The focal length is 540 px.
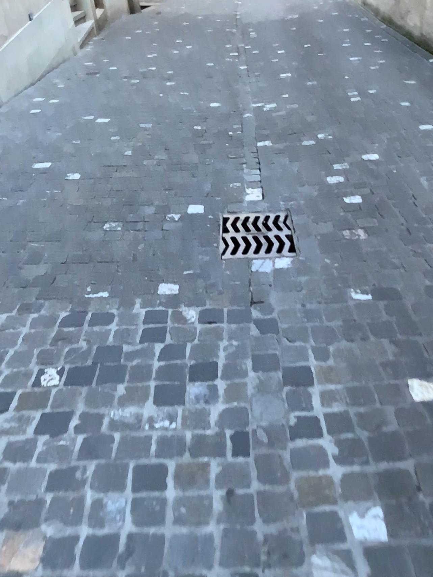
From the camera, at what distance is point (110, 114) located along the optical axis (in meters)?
4.75

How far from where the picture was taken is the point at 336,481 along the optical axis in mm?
1445

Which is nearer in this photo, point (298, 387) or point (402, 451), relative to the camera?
point (402, 451)

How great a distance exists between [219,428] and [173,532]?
0.35 metres

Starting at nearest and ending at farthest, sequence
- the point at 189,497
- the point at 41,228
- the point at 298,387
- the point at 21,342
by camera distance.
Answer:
the point at 189,497
the point at 298,387
the point at 21,342
the point at 41,228

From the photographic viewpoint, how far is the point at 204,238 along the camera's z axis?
8.87 feet

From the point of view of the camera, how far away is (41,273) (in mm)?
2477

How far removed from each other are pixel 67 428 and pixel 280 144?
2.78m

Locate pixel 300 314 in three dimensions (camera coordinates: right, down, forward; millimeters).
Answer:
(328, 101, 2095)

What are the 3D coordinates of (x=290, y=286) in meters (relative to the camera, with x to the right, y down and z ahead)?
(0.31, -0.01, 2.27)

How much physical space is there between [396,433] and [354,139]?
8.81 feet

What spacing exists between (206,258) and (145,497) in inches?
50.8

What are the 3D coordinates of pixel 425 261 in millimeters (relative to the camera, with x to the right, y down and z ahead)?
(908, -119, 2328)

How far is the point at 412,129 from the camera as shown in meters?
3.83

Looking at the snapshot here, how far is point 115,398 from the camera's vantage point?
176 cm

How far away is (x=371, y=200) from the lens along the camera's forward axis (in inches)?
114

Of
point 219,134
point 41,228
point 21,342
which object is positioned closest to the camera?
point 21,342

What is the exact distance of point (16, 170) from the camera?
12.0 feet

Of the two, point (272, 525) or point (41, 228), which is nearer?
point (272, 525)

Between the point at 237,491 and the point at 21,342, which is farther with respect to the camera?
the point at 21,342

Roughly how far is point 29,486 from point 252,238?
62.1 inches

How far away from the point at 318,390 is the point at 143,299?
2.84ft

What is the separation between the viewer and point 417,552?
1.26m
